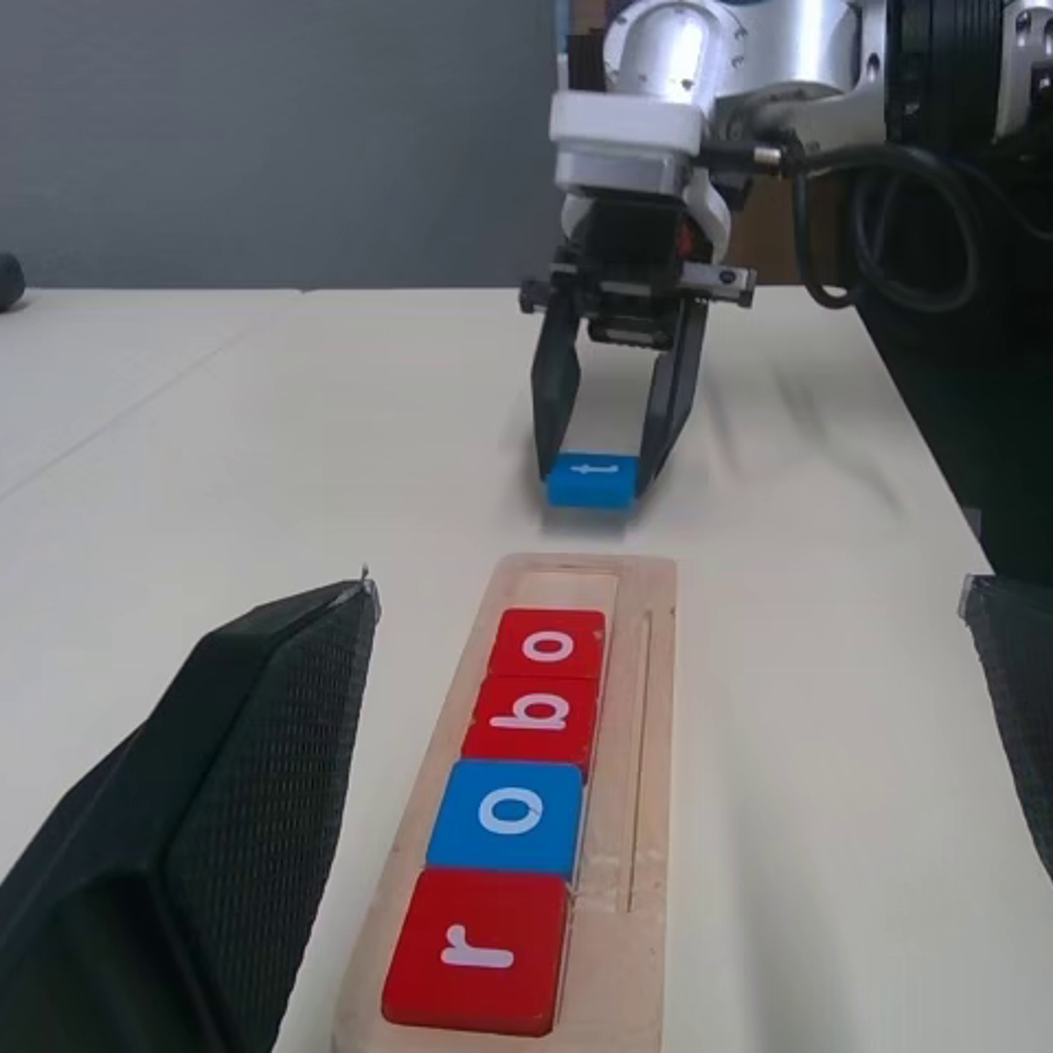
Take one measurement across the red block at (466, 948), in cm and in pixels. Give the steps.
True size ~ 2.9 cm
Edge pixels: (398, 942), (562, 958)
Size in pixels = sqrt((562 - 398)**2 + (958 - 942)**2) = 165 px
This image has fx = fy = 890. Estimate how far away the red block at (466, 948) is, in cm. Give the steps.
Depth = focal length * true size / size in pixels = 890 * 2.9 / 165 = 15.6 cm
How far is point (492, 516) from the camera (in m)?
0.349
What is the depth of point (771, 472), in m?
0.372
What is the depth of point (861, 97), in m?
0.330
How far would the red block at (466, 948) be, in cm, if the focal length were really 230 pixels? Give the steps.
Depth = focal length * true size / size in pixels = 230 * 2.9 / 165 = 4.0 cm
